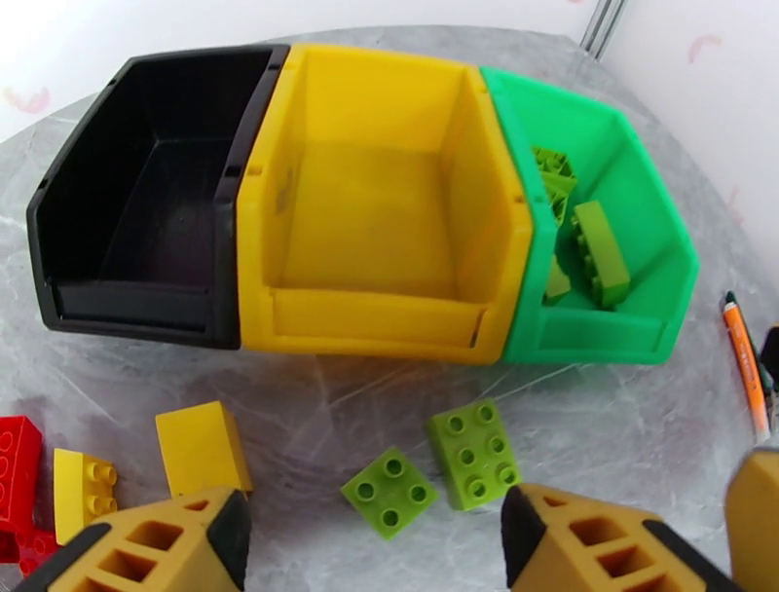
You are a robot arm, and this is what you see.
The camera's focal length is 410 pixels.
Compared with the jaws, is the light green lego located at (468, 440) on the left or the right?
Right.
Compared with the jaws, is the green container located at (566, 331) on the left or the right?
Right.
Compared with the jaws, is the black bin located at (130, 212) on the left or the right?
Left.
Distance from the jaw tips to the yellow container located at (385, 227) along the approach axis?
18.3 cm.
Would a 4.5 cm advance of the TCP along its approach vector fall short of the green container located at (566, 331)? True or false?
True.
